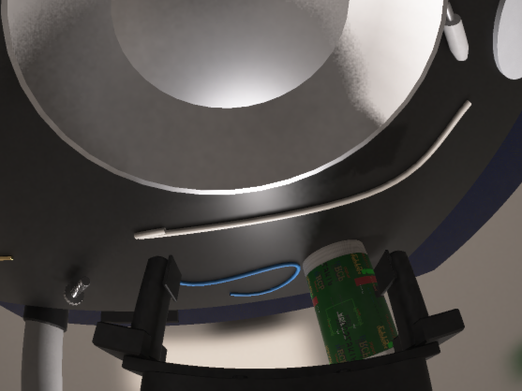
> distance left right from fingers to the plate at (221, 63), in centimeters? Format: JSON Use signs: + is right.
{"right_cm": -2.5}
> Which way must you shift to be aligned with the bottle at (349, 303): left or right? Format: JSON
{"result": "right"}
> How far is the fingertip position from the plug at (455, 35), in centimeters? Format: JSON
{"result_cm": 14.7}
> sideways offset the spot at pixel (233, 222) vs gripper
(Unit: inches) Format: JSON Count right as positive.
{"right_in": -1.1}
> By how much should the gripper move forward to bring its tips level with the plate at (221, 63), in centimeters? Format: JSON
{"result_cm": 3.5}
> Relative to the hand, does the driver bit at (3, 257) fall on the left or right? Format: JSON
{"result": "left"}
